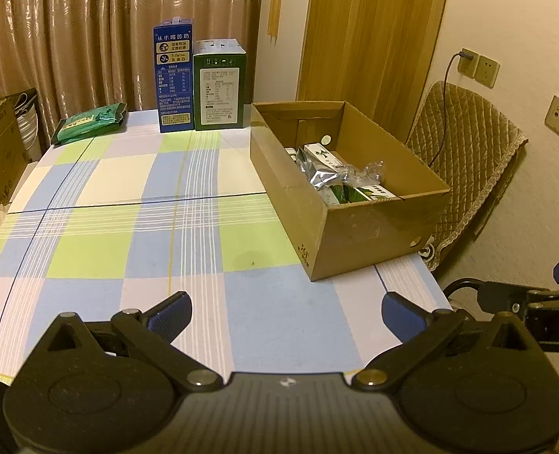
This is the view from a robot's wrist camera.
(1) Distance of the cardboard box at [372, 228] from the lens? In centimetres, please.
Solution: 33.5 cm
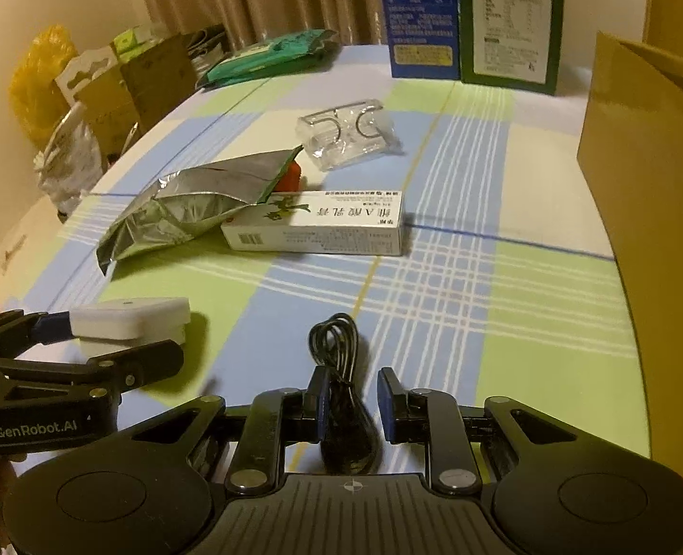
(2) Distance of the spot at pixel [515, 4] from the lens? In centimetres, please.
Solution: 26.2 cm
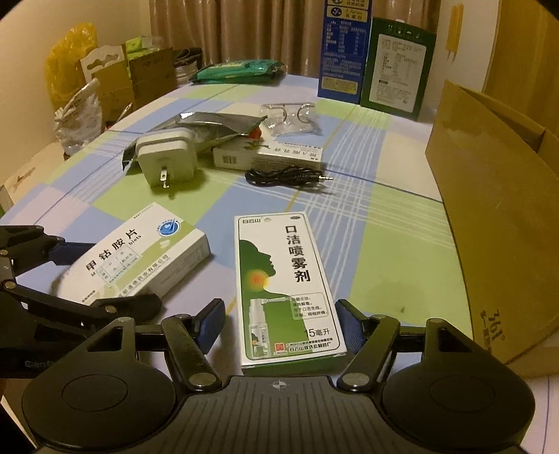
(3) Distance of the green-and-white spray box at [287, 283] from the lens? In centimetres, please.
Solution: 15.1 cm
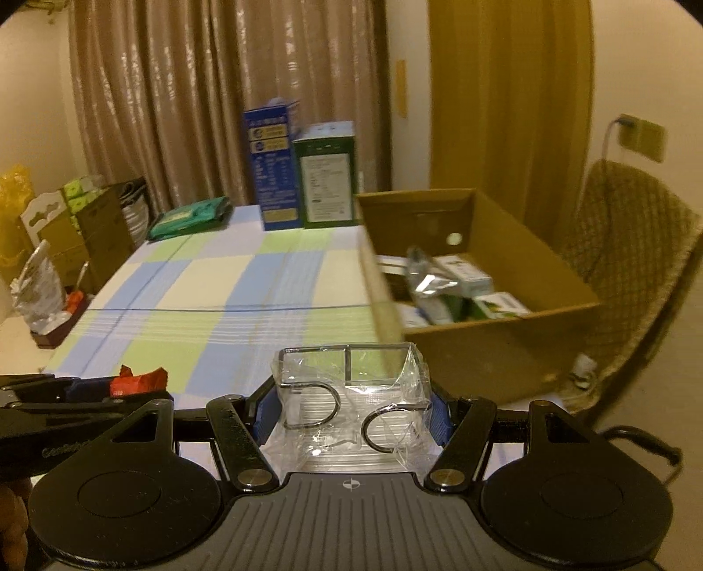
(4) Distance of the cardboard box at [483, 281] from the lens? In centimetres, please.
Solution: 40.2 cm
